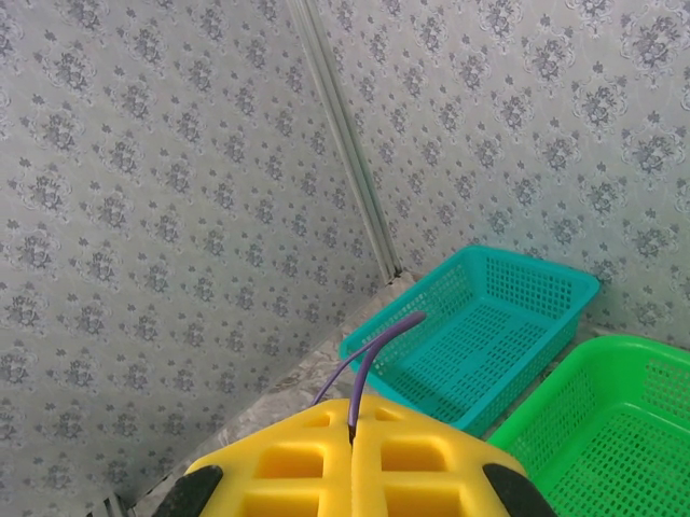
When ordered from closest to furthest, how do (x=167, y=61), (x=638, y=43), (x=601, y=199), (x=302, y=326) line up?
(x=638, y=43) < (x=601, y=199) < (x=167, y=61) < (x=302, y=326)

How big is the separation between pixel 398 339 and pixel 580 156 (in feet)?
1.327

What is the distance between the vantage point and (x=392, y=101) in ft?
2.515

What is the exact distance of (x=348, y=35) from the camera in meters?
0.755

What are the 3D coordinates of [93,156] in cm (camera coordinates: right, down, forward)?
(-37.6, -15.2, 62.0)

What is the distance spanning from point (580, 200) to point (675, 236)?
4.87 inches

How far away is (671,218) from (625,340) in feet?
0.554

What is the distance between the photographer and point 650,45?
456mm

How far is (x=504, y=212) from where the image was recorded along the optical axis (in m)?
0.724

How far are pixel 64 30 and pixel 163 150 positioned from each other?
0.644ft

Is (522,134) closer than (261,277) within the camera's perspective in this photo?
Yes

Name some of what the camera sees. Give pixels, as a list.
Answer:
- thin purple cable (372, 355)

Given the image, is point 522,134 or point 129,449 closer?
point 522,134

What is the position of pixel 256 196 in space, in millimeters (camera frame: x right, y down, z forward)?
(-171, -118, 798)

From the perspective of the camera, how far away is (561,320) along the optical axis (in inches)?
22.97

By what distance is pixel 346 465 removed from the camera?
0.064 meters

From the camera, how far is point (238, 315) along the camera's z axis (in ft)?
2.692

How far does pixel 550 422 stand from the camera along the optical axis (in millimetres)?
512
